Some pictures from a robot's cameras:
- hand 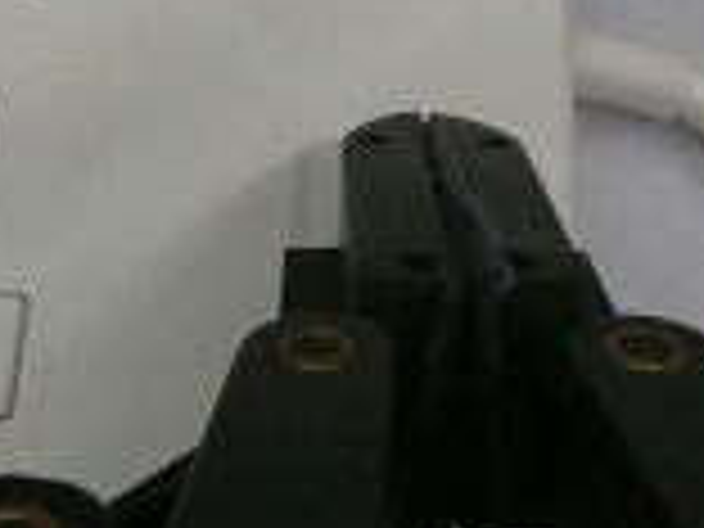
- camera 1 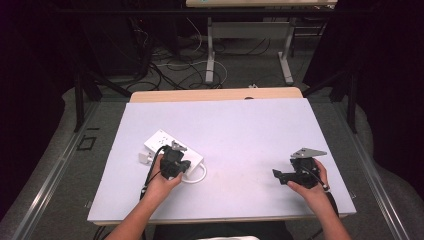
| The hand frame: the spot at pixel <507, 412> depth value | 3.1 in |
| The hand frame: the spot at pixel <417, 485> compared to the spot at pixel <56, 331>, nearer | the spot at pixel <417, 485> |
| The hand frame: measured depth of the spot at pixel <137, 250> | 4.3 in |
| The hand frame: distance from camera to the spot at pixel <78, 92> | 4.5 in |
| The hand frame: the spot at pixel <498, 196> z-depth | 3.4 in |
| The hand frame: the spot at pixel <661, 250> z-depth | 5.4 in |
